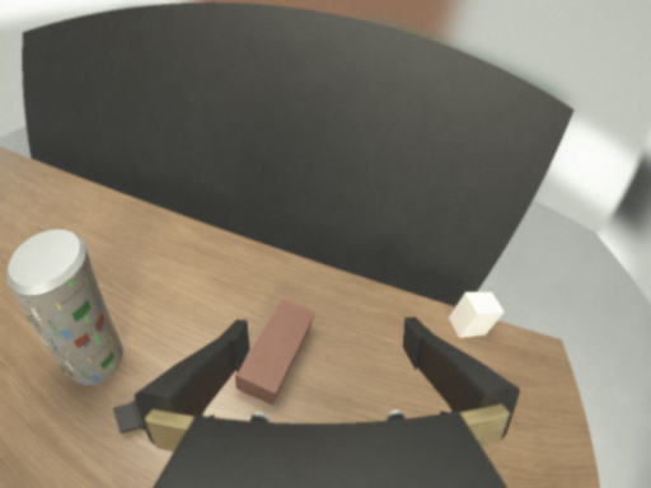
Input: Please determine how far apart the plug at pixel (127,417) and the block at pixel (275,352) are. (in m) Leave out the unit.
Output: 0.139
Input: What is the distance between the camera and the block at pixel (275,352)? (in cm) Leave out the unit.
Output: 24.7
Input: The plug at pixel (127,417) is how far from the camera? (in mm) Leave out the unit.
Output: 174
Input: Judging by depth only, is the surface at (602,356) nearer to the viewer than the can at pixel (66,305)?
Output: Nope
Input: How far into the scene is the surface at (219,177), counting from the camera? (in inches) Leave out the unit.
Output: 30.6
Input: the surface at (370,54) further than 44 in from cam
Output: Nope
